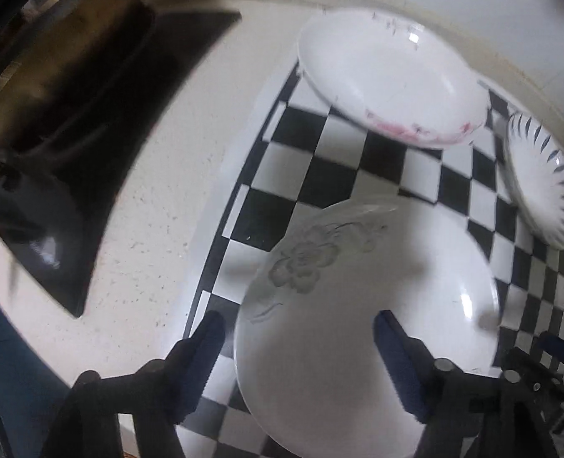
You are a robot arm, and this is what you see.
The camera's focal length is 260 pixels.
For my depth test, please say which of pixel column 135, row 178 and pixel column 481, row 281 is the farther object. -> It would be pixel column 135, row 178.
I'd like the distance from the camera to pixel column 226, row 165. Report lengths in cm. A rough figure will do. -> 23 cm.
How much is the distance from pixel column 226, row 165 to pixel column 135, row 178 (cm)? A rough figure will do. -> Close to 10 cm.
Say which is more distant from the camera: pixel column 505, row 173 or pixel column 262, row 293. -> Pixel column 505, row 173.
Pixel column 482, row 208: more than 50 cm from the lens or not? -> no
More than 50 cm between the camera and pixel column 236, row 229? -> no
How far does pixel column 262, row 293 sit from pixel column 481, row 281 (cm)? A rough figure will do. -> About 20 cm, straight-line.
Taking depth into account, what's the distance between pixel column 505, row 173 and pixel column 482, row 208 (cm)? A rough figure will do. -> That's roughly 8 cm.
